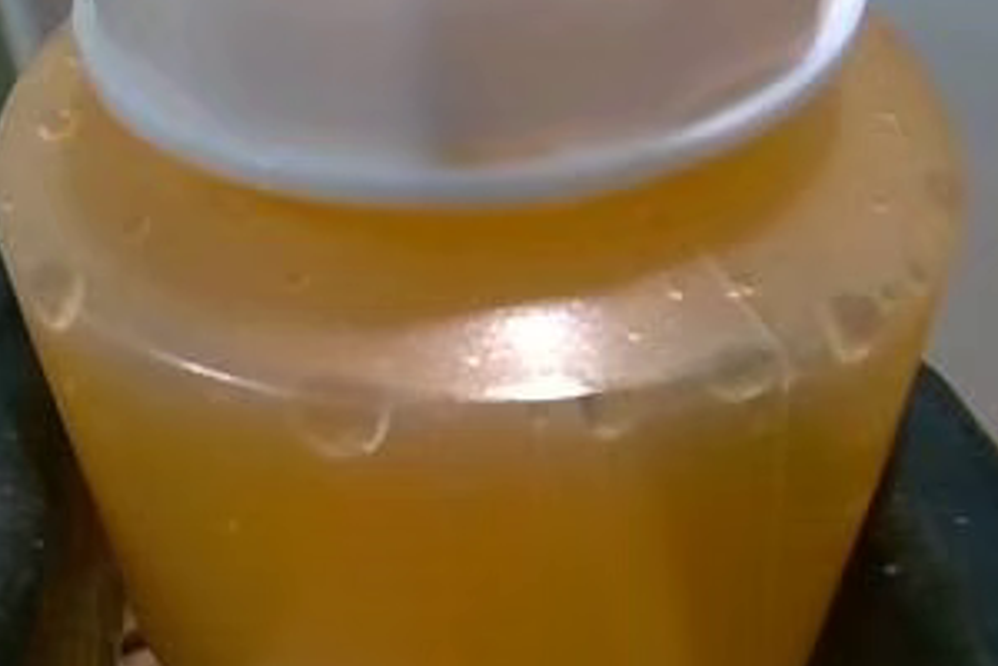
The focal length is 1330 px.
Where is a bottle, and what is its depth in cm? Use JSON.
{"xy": [477, 184], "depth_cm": 5.6}
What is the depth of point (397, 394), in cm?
5.4
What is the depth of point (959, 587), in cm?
6.0
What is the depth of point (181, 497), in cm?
6.2
